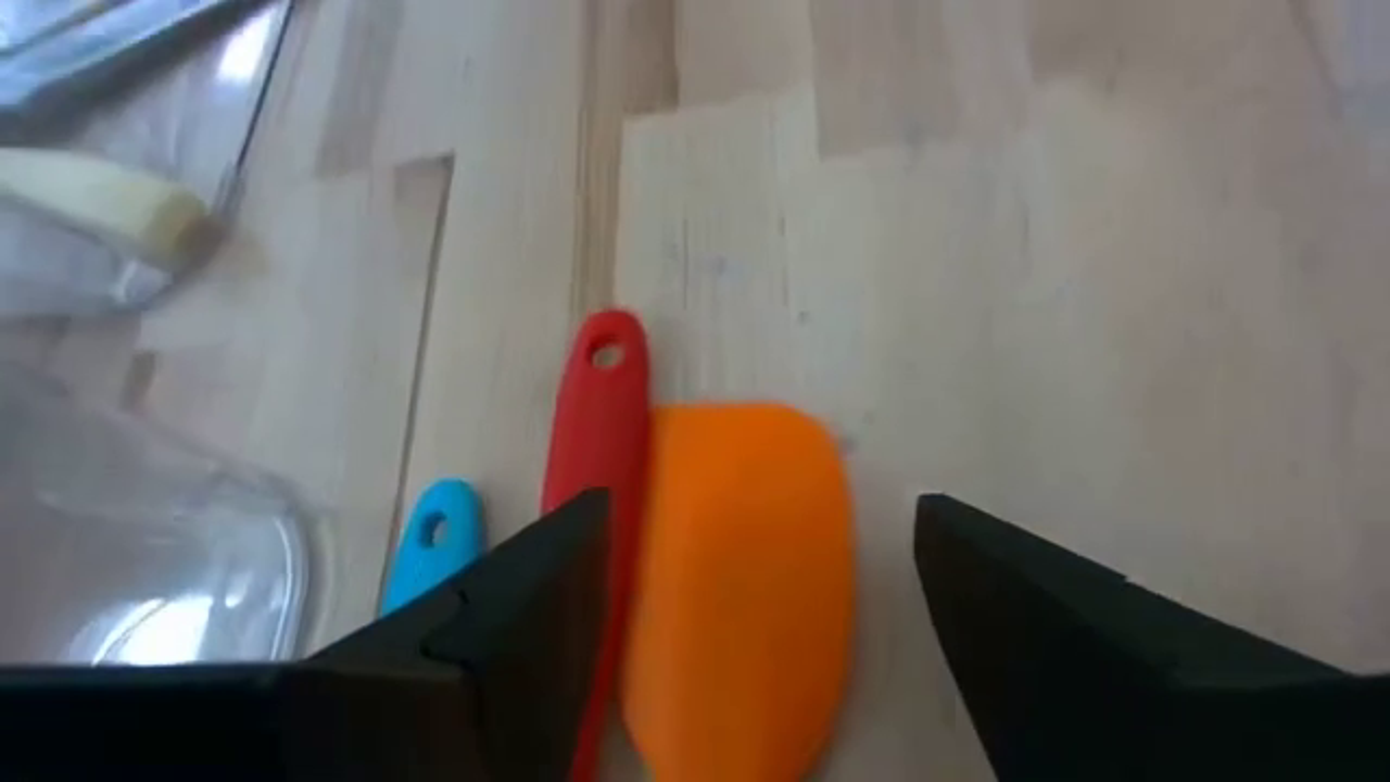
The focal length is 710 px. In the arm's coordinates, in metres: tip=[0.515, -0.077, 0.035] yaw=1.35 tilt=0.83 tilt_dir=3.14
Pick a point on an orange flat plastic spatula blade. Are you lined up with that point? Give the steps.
Orange flat plastic spatula blade: pixel (735, 570)
Spot straight below the gripper: (773, 533)
Error right in the picture: about -0.007 m
Error up in the picture: about -0.006 m
Picture right, in the arm's axes = (cos(yaw), sin(yaw)) = (cos(1.35), sin(1.35)) = (0.219, 0.976)
Picture up, in the arm's axes = (-sin(yaw), cos(yaw)) = (-0.976, 0.219)
Move = error right * picture right + error up * picture up = -0.007 * (0.219, 0.976) + (-0.006) * (-0.976, 0.219) = (0.004, -0.008) m
Goal = tip + move = (0.515, -0.077) + (0.004, -0.008) = (0.519, -0.085) m
Length of the move = sqrt(0.004^2 + (-0.008)^2) = 0.009 m
Lined up (within 0.02 m)? 0.009 < 0.02, so yes
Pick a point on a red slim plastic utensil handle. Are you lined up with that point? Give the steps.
Red slim plastic utensil handle: pixel (591, 470)
Spot straight below the gripper: (773, 533)
Error right in the picture: about -0.031 m
Error up in the picture: about 0.012 m
Picture right, in the arm's axes = (cos(yaw), sin(yaw)) = (cos(1.35), sin(1.35)) = (0.219, 0.976)
Picture up, in the arm's axes = (-sin(yaw), cos(yaw)) = (-0.976, 0.219)
Move = error right * picture right + error up * picture up = -0.031 * (0.219, 0.976) + 0.012 * (-0.976, 0.219) = (-0.019, -0.028) m
Goal = tip + move = (0.515, -0.077) + (-0.019, -0.028) = (0.496, -0.105) m
Length of the move = sqrt((-0.019)^2 + (-0.028)^2) = 0.034 m
Lined up (within 0.02 m)? 0.034 >= 0.02, so no
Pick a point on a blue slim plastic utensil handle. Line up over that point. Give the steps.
Blue slim plastic utensil handle: pixel (435, 539)
Spot straight below the gripper: (773, 533)
Error right in the picture: about -0.066 m
Error up in the picture: about 0.004 m
Picture right, in the arm's axes = (cos(yaw), sin(yaw)) = (cos(1.35), sin(1.35)) = (0.219, 0.976)
Picture up, in the arm's axes = (-sin(yaw), cos(yaw)) = (-0.976, 0.219)
Move = error right * picture right + error up * picture up = -0.066 * (0.219, 0.976) + 0.004 * (-0.976, 0.219) = (-0.018, -0.064) m
Goal = tip + move = (0.515, -0.077) + (-0.018, -0.064) = (0.497, -0.141) m
Length of the move = sqrt((-0.018)^2 + (-0.064)^2) = 0.066 m
Lined up already (within 0.02 m)? 0.066 >= 0.02, so no
